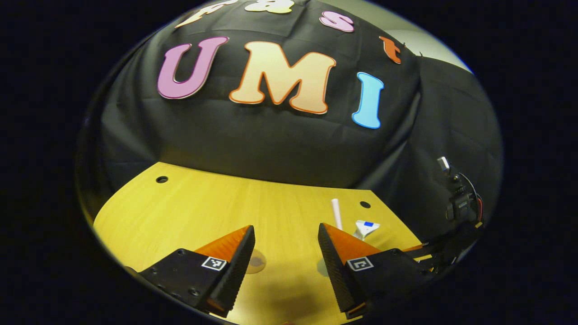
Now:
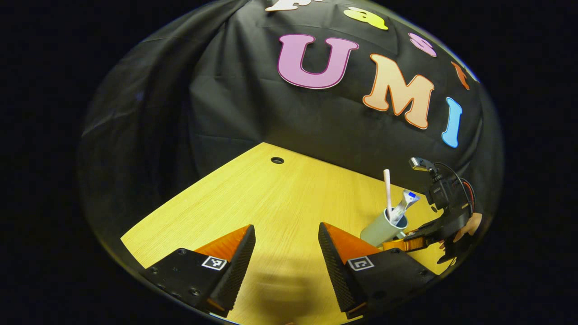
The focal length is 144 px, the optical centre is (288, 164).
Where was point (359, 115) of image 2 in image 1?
[232, 114]
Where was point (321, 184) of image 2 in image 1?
[195, 198]
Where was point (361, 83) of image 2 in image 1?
[231, 78]
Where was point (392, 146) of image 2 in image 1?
[283, 141]
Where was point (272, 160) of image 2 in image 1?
[157, 180]
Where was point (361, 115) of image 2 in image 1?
[233, 114]
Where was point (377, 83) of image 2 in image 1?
[247, 73]
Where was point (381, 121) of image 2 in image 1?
[260, 115]
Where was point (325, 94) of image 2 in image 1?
[195, 101]
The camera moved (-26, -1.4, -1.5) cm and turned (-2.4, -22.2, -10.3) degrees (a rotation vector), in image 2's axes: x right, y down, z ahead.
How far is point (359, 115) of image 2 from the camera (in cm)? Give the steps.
In image 1: (232, 114)
Lens distortion: too large to triangulate
Estimated depth ≈ 49.2 cm
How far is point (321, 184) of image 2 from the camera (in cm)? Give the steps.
In image 1: (195, 198)
Lens distortion: too large to triangulate
Estimated depth ≈ 49.0 cm
